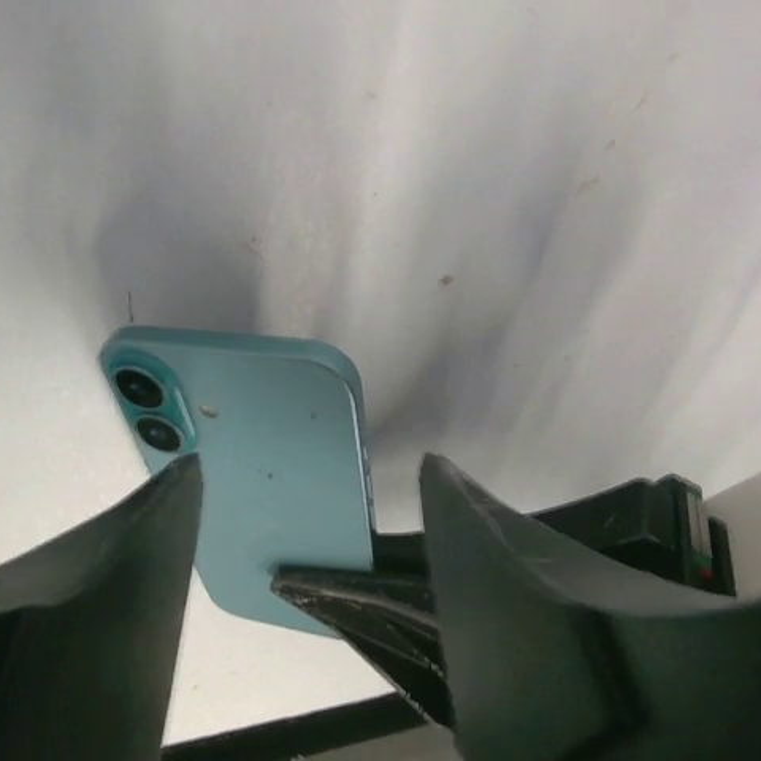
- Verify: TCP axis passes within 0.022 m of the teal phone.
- Yes
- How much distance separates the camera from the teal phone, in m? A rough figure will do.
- About 0.16 m
